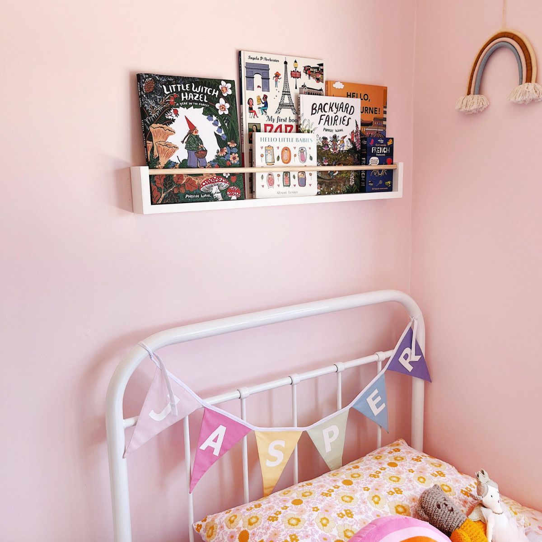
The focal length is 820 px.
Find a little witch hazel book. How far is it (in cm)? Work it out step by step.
Position in the image: (190, 137)
Opposite edges: (175, 76), (206, 200)
Apparent size = sqrt((206 - 175)^2 + (200 - 76)^2) = 128 px
Actual size ≈ 28.0 cm
Distance from the camera = focal length * actual size / apparent size = 820 * 28.0 / 128 = 179.4 cm
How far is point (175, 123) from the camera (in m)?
1.791
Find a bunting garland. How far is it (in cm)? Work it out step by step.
Position in the image: (269, 439)
Opposite edges: (130, 439), (430, 380)
Apparent size = sqrt((430 - 130)^2 + (439 - 380)^2) = 306 px
Actual size ≈ 72.5 cm
Distance from the camera = focal length * actual size / apparent size = 820 * 72.5 / 306 = 194.3 cm
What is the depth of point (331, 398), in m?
2.165
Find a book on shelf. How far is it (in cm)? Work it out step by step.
Position in the image: (273, 95)
Opposite edges: (246, 190), (293, 55)
Apparent size = sqrt((293 - 246)^2 + (190 - 55)^2) = 143 px
Actual size ≈ 33.7 cm
Distance from the camera = focal length * actual size / apparent size = 820 * 33.7 / 143 = 193.2 cm
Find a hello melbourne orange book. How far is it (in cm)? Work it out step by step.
Position in the image: (368, 103)
Opposite edges: (326, 81), (385, 123)
Apparent size = sqrt((385 - 326)^2 + (123 - 81)^2) = 72 px
Actual size ≈ 18.5 cm
Distance from the camera = focal length * actual size / apparent size = 820 * 18.5 / 72 = 210.7 cm
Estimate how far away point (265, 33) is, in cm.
192.5
